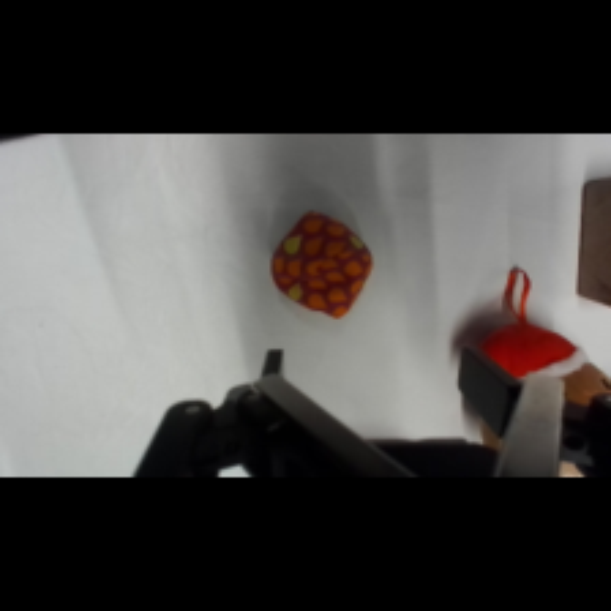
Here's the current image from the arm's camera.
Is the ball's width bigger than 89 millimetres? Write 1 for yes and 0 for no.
0
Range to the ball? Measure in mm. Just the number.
204
